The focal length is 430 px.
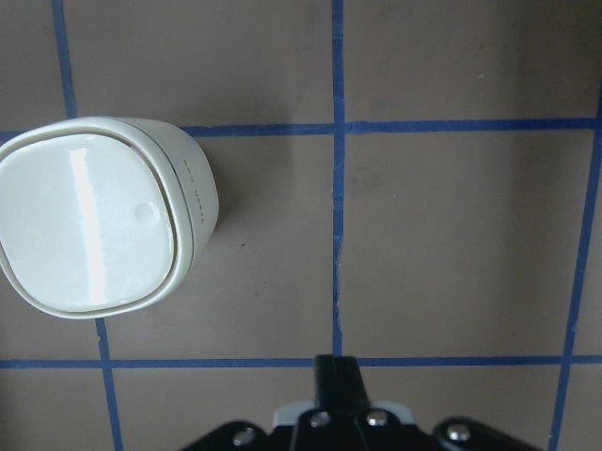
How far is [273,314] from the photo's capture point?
0.44 meters

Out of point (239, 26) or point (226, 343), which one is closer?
point (239, 26)

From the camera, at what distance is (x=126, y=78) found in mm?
384

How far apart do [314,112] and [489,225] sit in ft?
0.65

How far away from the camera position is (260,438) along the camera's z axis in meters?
0.10

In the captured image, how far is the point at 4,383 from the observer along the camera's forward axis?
1.532ft

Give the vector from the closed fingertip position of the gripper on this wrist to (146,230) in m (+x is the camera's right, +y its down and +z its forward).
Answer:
(-0.113, -0.055, 0.118)

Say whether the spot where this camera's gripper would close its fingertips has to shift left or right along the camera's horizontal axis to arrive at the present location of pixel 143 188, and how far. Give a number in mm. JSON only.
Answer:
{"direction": "left", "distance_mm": 113}

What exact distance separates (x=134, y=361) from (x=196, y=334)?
7.4 cm

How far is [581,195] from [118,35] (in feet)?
1.46

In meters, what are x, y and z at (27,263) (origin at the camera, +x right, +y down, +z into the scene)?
(-0.183, 0.027, 0.284)

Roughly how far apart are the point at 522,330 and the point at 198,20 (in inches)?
16.85

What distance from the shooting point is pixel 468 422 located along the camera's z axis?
0.11 metres

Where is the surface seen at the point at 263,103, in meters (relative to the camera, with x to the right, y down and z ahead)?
(-0.038, -0.106, 0.389)

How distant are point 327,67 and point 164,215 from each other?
0.20 metres

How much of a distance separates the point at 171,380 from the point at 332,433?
40.2 cm

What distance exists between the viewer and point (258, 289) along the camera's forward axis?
43.5 cm

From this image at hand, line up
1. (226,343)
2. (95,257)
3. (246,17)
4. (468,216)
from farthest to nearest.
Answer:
(226,343) > (468,216) > (246,17) > (95,257)

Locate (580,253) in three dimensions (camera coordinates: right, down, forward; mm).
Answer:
(266, 30, 421)

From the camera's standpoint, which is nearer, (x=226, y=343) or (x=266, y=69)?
(x=266, y=69)

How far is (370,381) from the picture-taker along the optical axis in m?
0.46

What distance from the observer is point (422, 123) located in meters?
0.39

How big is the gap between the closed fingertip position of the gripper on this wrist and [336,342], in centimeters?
29.7

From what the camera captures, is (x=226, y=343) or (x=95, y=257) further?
(x=226, y=343)

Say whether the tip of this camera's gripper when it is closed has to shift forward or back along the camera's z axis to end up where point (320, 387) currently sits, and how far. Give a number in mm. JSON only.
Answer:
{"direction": "back", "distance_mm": 26}

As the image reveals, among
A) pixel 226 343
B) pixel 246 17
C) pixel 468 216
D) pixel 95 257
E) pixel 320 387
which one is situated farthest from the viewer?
pixel 226 343

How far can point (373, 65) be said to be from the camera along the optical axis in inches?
14.95
